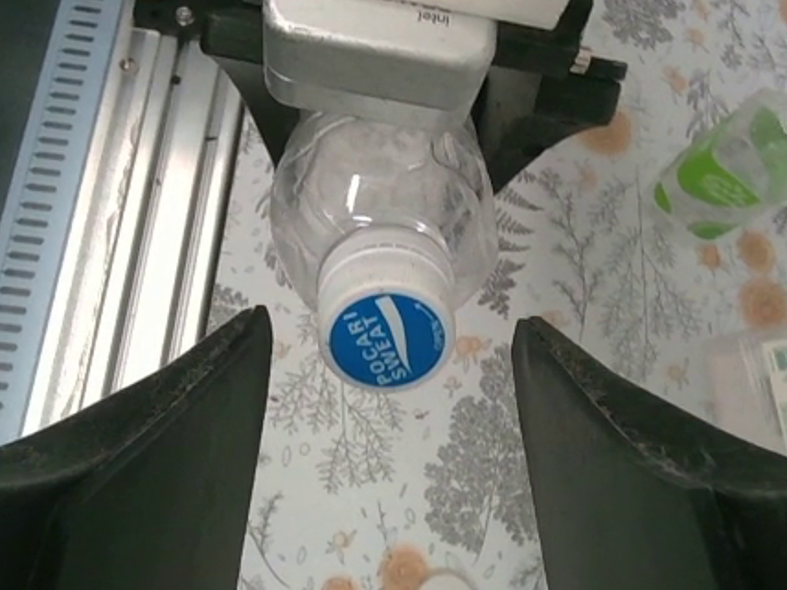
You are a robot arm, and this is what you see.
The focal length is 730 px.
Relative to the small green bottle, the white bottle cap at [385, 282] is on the left in the image.
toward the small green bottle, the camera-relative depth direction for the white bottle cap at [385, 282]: farther
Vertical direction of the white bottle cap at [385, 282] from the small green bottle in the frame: down
